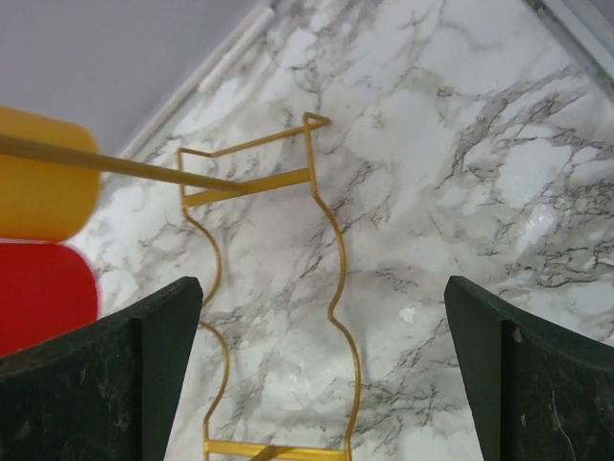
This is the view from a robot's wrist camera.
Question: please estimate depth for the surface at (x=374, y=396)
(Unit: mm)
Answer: approximately 362mm

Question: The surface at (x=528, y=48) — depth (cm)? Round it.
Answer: approximately 31cm

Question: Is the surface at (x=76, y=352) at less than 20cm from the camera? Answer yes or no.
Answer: yes

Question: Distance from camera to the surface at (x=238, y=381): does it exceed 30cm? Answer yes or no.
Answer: yes

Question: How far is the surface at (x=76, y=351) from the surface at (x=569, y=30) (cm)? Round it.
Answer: approximately 36cm

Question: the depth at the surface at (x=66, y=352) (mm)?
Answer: approximately 86mm

